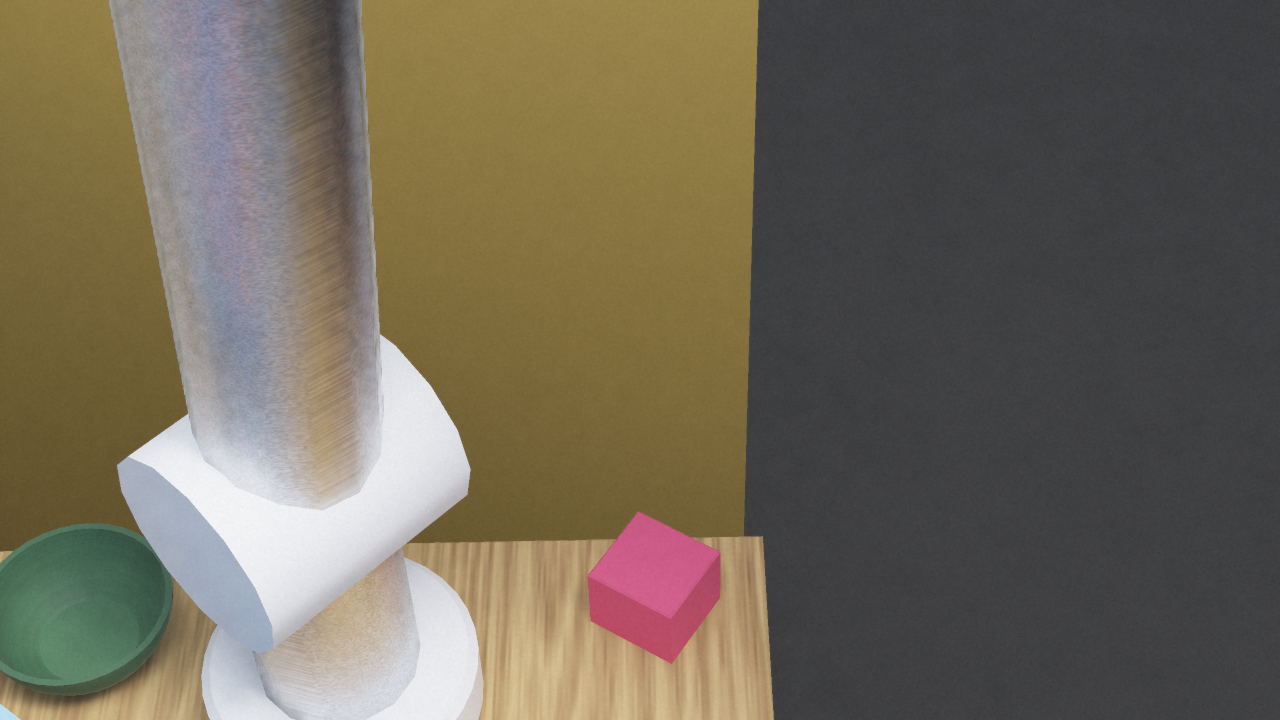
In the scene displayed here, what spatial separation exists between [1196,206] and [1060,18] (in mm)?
354

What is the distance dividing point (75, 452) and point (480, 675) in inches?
23.01

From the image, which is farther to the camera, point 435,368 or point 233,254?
point 435,368

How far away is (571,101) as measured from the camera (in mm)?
1133

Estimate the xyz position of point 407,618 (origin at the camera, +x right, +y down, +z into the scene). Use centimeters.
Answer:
(-9.6, 10.6, 83.2)

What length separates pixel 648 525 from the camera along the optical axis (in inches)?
35.53

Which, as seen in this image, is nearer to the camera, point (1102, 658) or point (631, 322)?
point (631, 322)

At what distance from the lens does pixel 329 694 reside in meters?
0.823

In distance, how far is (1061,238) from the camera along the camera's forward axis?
227.1 cm

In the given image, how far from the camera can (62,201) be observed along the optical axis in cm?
118.8

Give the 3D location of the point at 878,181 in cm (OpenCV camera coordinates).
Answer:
(27.6, -20.6, 233.8)

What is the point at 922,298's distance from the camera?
7.267 feet

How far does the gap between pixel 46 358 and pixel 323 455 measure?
64.9 cm

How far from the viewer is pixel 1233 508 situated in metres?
2.018

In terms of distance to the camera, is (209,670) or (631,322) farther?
(631,322)

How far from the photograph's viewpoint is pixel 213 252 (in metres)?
0.609

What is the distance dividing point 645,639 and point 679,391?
1.441ft

